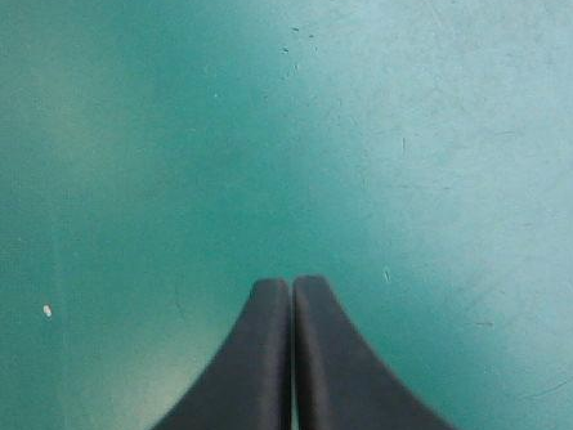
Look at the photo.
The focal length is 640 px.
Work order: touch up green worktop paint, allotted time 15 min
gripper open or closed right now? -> The gripper is closed, or very nearly so.
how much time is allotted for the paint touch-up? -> 15 min
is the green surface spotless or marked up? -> It's marked up with small scratches and scuffs.
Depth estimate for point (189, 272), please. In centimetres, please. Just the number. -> 34.7
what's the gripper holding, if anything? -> nothing
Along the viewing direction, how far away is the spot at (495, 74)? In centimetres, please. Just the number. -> 32.5
